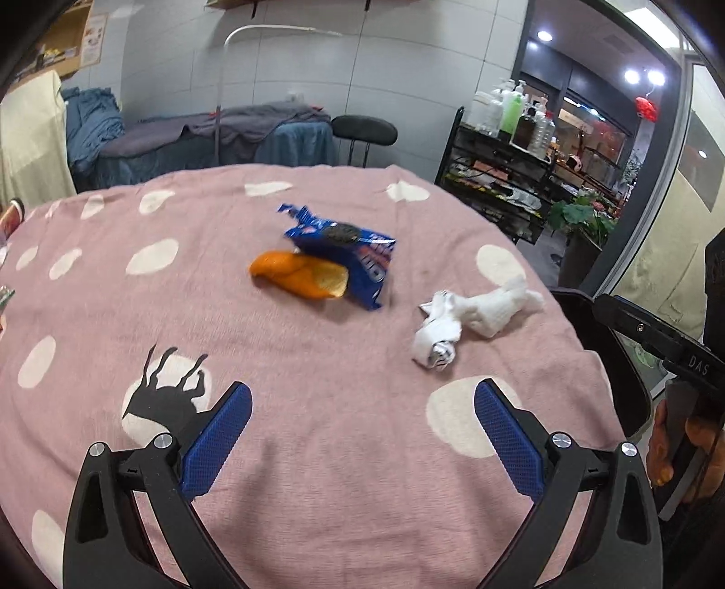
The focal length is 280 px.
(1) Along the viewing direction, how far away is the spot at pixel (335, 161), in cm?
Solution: 124.9cm
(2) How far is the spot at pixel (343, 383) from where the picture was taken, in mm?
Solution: 180mm
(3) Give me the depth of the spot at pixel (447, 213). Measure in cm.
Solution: 34.0cm
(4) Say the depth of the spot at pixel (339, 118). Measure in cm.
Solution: 110.0cm
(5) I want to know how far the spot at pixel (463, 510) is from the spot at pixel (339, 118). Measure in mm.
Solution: 1408mm
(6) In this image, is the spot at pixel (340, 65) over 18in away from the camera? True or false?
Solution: true
